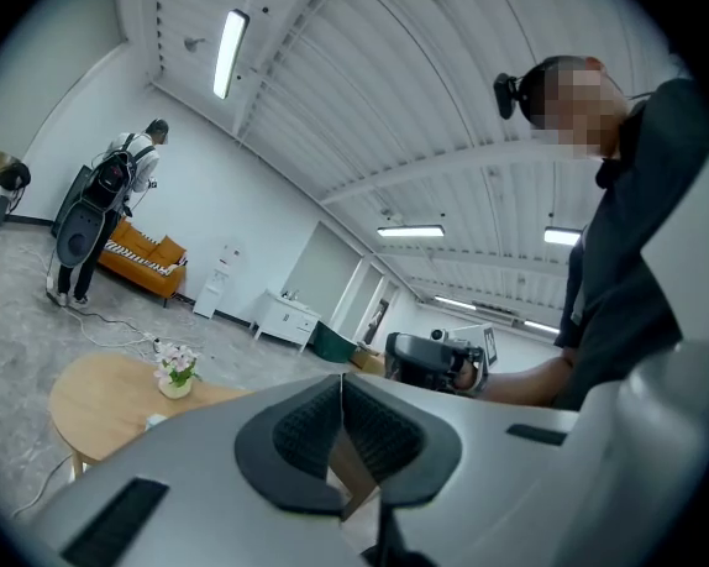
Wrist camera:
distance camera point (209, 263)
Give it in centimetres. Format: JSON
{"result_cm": 247}

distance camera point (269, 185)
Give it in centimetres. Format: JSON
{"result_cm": 290}

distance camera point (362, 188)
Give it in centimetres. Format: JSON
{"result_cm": 250}

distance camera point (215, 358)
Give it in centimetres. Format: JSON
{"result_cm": 155}

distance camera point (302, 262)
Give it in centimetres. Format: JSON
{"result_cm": 360}

